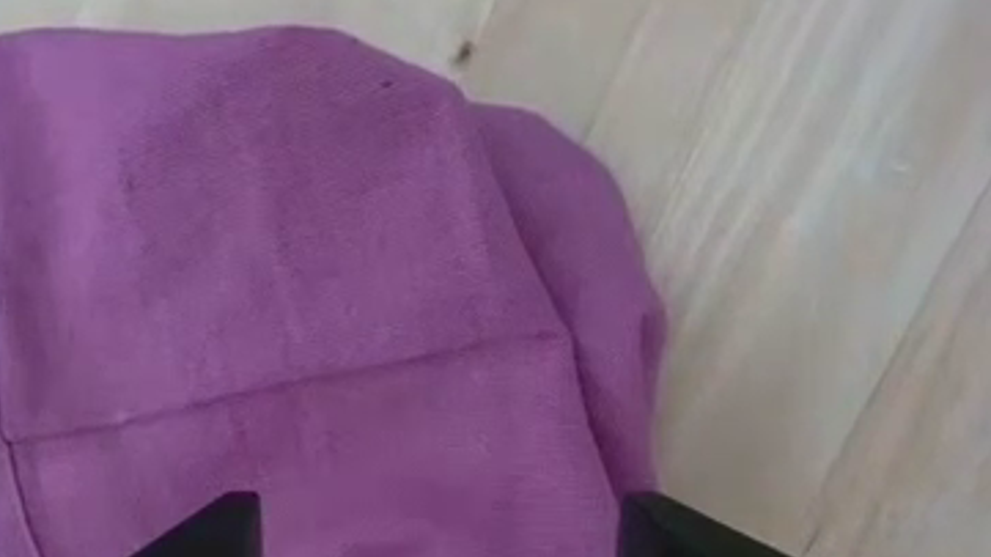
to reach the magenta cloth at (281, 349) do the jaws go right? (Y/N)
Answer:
N
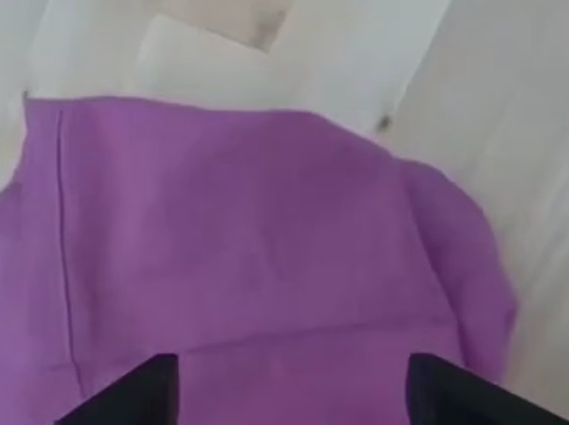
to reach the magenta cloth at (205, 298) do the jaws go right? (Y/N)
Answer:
N
